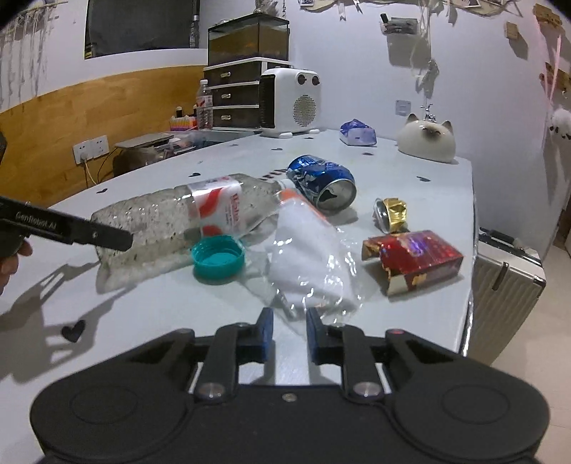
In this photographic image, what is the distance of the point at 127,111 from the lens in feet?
3.002

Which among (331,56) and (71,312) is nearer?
(71,312)

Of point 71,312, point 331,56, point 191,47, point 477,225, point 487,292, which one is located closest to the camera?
point 71,312

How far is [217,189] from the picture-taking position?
246 mm

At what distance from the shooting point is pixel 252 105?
34.00 inches

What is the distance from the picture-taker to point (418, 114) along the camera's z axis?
0.750 meters

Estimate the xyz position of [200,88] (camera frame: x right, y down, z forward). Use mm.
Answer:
(-378, -660, 910)

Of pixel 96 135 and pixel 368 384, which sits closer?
pixel 368 384

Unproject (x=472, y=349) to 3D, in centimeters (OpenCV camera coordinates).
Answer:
(65.3, 36.8, 74.6)

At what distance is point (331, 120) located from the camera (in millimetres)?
955

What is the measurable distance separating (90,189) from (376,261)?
0.597m

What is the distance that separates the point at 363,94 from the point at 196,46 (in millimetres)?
996

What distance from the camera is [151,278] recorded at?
0.223m

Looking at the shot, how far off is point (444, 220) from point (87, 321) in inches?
16.75

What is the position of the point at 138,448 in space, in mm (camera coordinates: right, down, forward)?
(-28, 37, 32)

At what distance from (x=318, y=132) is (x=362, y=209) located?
63.5 cm

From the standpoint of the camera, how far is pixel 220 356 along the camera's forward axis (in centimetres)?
7.0

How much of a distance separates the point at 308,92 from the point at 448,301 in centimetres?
80.2

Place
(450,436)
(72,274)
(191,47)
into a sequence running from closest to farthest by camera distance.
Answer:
(450,436)
(72,274)
(191,47)

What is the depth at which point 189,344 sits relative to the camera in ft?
0.257

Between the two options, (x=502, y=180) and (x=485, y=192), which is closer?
(x=502, y=180)

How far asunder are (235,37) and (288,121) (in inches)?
18.63

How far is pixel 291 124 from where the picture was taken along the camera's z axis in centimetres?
79.0
